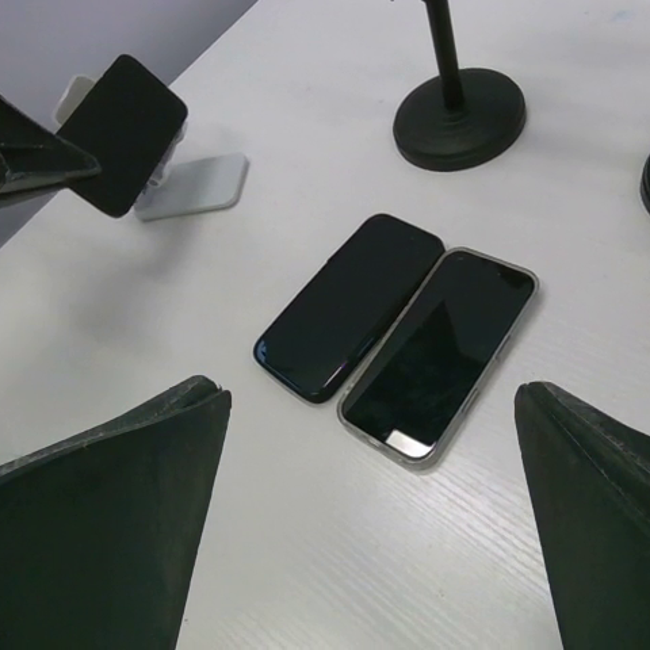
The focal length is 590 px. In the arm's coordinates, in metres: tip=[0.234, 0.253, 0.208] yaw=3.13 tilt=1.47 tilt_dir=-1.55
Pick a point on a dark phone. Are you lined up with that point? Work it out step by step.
Dark phone: at (126, 121)
Spot straight below the gripper: (486, 561)
Offset right in the image ~ -0.240 m
Offset up in the image ~ 0.322 m
Image right, in the arm's axes = (cos(yaw), sin(yaw)) = (cos(3.13), sin(3.13)) = (-1.000, 0.012)
Image up, in the arm's axes = (-sin(yaw), cos(yaw)) = (-0.012, -1.000)
Move = offset right * image right + offset up * image up = -0.240 * (-1.000, 0.012) + 0.322 * (-0.012, -1.000) = (0.236, -0.325) m
New position = tip + move = (0.234, 0.253) + (0.236, -0.325) = (0.470, -0.072) m
Distance to move = sqrt(0.236**2 + (-0.325)**2) = 0.402 m
Lined up (within 0.02 m)? 0.402 >= 0.02, so no
